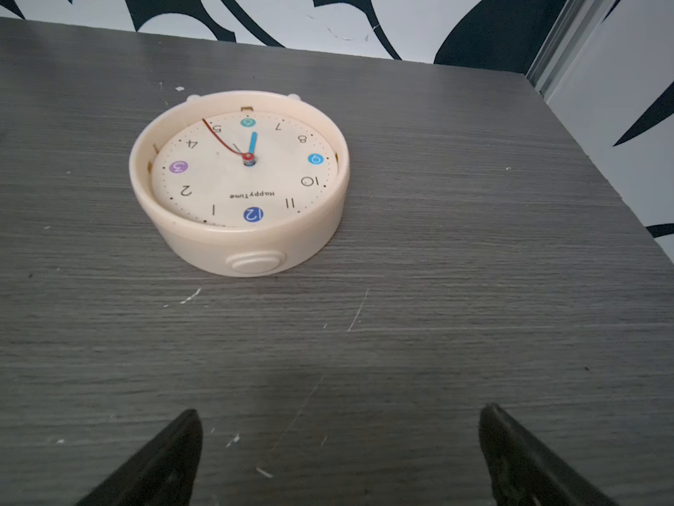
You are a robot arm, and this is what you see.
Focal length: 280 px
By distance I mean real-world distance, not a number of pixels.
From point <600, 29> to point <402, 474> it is 46 cm.
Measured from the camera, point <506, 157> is 26 cm away.
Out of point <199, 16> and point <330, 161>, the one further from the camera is point <199, 16>.
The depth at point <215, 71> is 30 cm.
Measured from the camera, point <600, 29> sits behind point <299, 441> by 18 cm.
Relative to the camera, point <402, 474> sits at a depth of 12 cm.
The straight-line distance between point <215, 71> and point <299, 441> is 33 cm.
